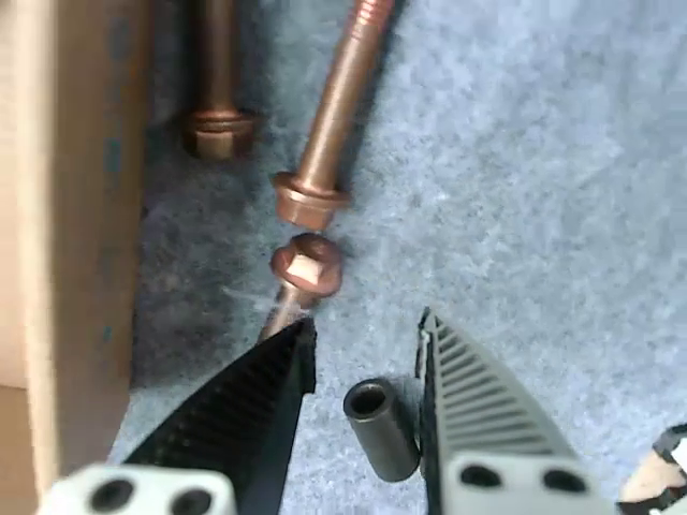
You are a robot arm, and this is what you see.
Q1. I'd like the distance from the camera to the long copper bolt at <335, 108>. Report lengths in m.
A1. About 0.115 m.

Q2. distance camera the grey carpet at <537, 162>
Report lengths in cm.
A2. About 13.3 cm.

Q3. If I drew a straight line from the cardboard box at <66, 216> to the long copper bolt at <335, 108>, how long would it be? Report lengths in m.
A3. About 0.062 m.

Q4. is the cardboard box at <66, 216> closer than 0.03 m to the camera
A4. No.

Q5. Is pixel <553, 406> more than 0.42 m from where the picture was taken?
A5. No.

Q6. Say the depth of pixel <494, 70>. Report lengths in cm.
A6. About 12.0 cm.

